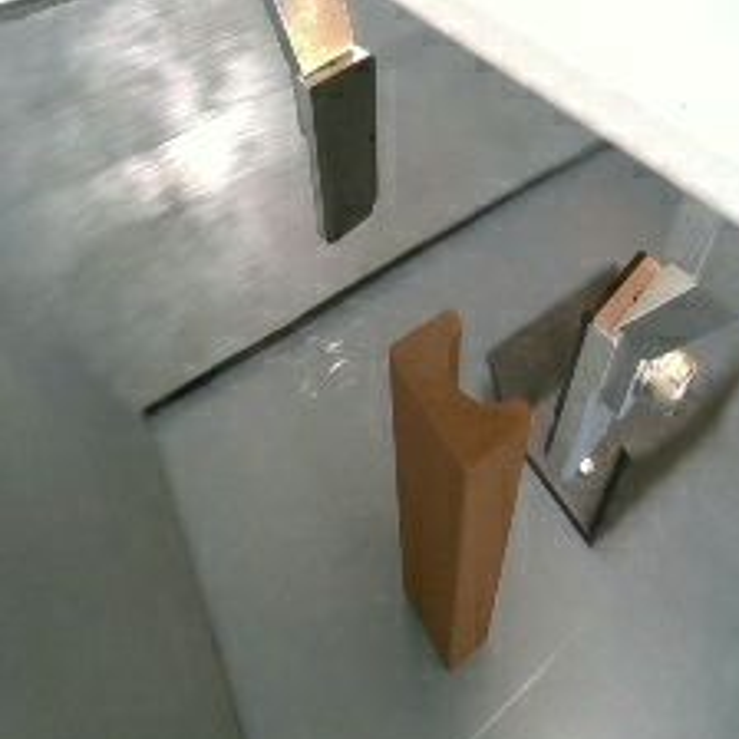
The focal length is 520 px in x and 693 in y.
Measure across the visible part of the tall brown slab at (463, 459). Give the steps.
Actual span ~ 14.6 cm
Edges: (455, 314), (475, 647)
Span in the image = sqrt((475 - 455)**2 + (647 - 314)**2) = 334 px
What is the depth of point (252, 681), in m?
0.279
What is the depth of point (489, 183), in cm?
44.7
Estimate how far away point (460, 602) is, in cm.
22.4
